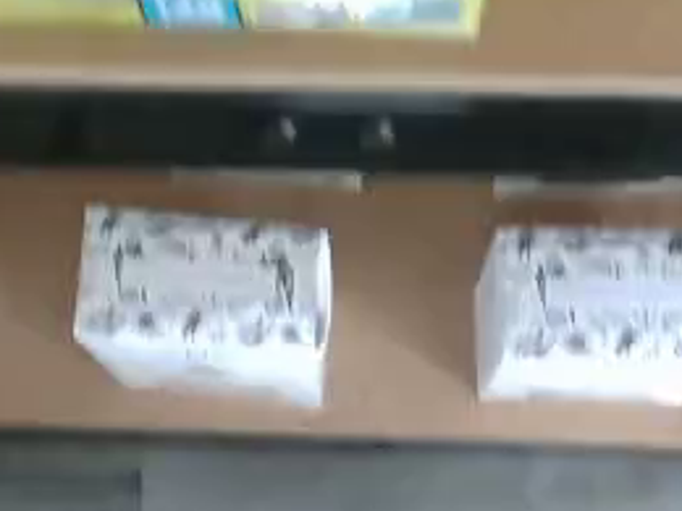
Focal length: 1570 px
| point (620, 310) vs point (77, 1) nearer | point (77, 1) |
| point (434, 473) vs point (208, 347) nearer | point (208, 347) |
| point (675, 79) vs point (525, 407) nearer | point (675, 79) |
| point (379, 501) depth estimate | 101.4 cm |
| Euclidean point (208, 347)–point (77, 1) | 49.3 cm |
| point (525, 407) ↔ point (675, 79) distance | 65.2 cm |
| distance from point (434, 473) to point (620, 310) | 27.6 cm |
